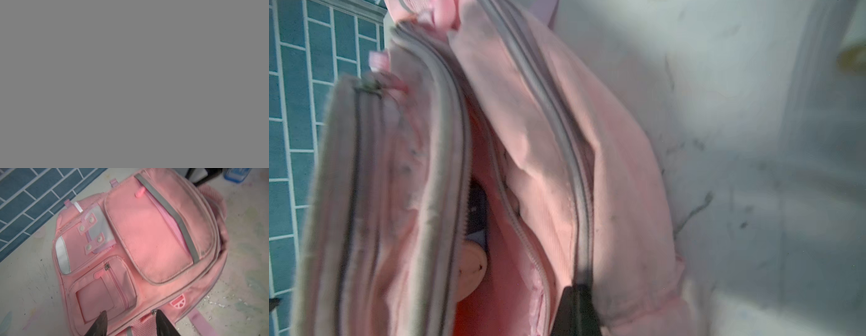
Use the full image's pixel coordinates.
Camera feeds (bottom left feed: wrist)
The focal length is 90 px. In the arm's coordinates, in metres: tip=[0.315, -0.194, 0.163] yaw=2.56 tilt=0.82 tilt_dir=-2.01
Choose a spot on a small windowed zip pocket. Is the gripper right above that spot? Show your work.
Small windowed zip pocket: pixel (102, 291)
Where the gripper would land: (136, 306)
Offset right in the picture ≈ -0.072 m
Offset up in the picture ≈ 0.023 m
Picture right, in the arm's axes = (cos(yaw), sin(yaw)) = (cos(2.56), sin(2.56)) = (-0.836, 0.549)
Picture up, in the arm's axes = (-sin(yaw), cos(yaw)) = (-0.549, -0.836)
Move = offset right × picture right + offset up × picture up = -0.072 × (-0.836, 0.549) + 0.023 × (-0.549, -0.836) = (0.048, -0.059) m
Target = tip + move = (0.315, -0.194) + (0.048, -0.059) = (0.363, -0.253) m
Length of the move = √(0.048² + (-0.059)²) = 0.076 m
Lined up (within 0.02 m)? 0.076 ≥ 0.02, so no
